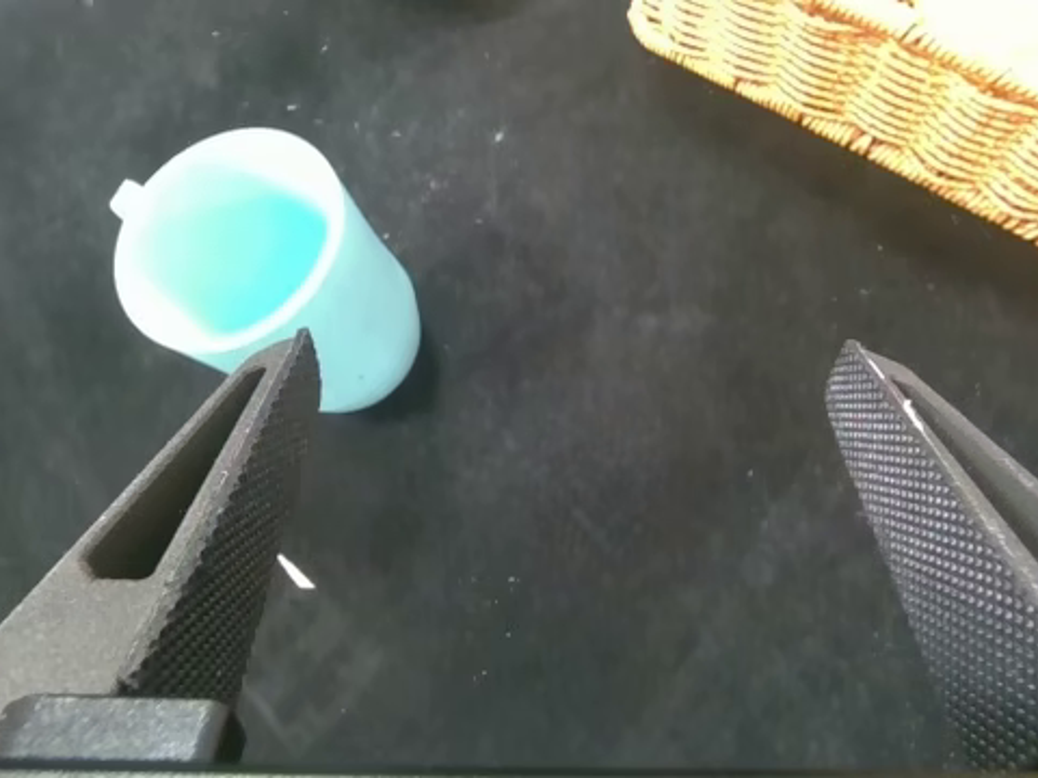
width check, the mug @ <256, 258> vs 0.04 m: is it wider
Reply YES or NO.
YES.
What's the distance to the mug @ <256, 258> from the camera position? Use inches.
Its depth is about 10 in.
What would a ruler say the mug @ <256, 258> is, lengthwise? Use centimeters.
Roughly 11 cm.
